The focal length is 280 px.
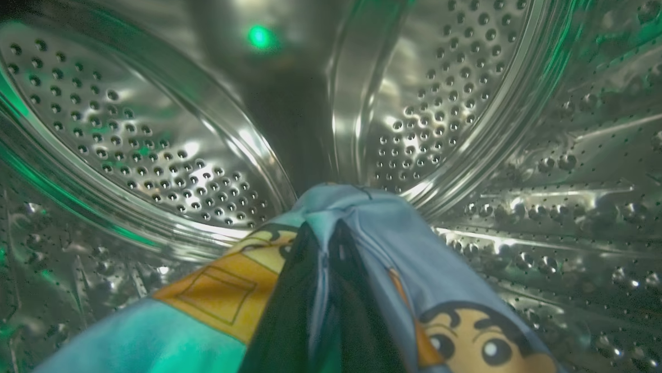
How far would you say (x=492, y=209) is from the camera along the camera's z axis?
26.1 centimetres

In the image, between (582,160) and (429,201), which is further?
(429,201)

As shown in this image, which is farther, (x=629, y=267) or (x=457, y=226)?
(x=457, y=226)

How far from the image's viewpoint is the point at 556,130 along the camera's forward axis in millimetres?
221

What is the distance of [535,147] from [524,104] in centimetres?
3.9

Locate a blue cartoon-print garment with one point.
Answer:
[437,274]

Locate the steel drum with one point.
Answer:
(140, 134)

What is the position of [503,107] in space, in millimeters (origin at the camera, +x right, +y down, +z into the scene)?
(156, -71, 246)

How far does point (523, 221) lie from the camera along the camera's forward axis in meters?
0.236

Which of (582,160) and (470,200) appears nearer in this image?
(582,160)

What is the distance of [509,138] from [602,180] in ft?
0.255

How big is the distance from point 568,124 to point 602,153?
0.113 feet

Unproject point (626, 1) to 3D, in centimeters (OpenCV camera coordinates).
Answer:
(19.6, -12.2, 16.7)

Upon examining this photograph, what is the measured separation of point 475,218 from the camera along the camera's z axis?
0.273 meters

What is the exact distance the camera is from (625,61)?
0.572 feet

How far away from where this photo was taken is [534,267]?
0.721ft

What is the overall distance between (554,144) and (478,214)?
0.089 metres

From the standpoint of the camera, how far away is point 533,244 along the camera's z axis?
225mm

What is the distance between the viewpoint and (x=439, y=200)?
0.297 metres
